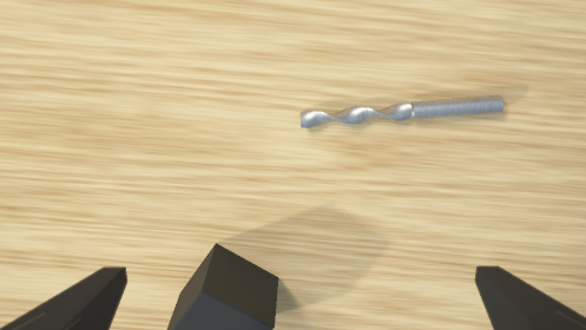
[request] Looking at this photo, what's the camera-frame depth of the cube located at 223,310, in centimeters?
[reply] Approximately 19.8 centimeters
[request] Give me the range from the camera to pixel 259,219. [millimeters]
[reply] Approximately 220 millimeters
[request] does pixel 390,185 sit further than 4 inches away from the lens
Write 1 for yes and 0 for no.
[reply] 1
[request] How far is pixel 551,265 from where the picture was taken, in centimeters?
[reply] Approximately 22.7 centimeters
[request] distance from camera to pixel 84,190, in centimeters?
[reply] Approximately 21.6 centimeters
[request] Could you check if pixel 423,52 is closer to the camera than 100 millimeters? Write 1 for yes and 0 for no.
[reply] 0
